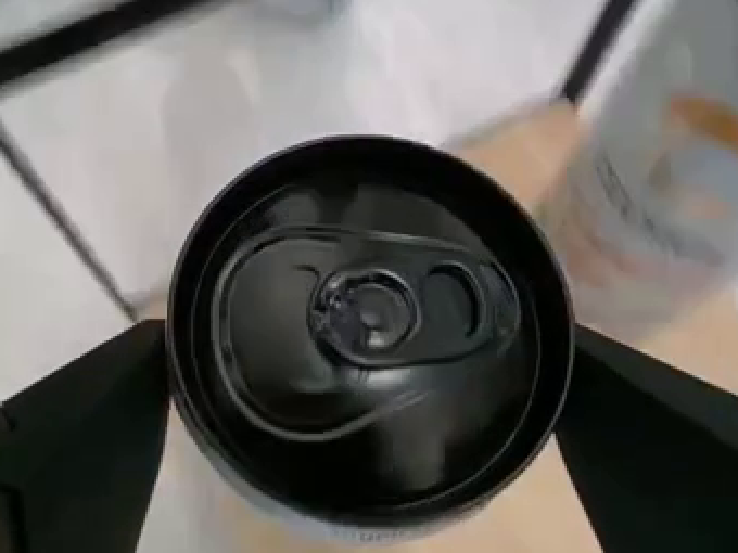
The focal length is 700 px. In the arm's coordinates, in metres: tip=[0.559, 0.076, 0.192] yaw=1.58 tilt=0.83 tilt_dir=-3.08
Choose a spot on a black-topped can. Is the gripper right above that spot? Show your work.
Black-topped can: pixel (372, 315)
Spot straight below the gripper: (371, 349)
Error right in the image ≈ -0.001 m
Error up in the image ≈ 0.001 m
Image right, in the arm's axes = (cos(yaw), sin(yaw)) = (cos(1.58), sin(1.58)) = (-0.009, 1.000)
Image up, in the arm's axes = (-sin(yaw), cos(yaw)) = (-1.000, -0.009)
Move = error right * image right + error up * image up = -0.001 * (-0.009, 1.000) + 0.001 * (-1.000, -0.009) = (-0.001, -0.001) m
Goal = tip + move = (0.559, 0.076) + (-0.001, -0.001) = (0.558, 0.075) m
Distance to move = sqrt((-0.001)^2 + (-0.001)^2) = 0.001 m
Lined up (within 0.02 m)? 0.001 < 0.02, so yes
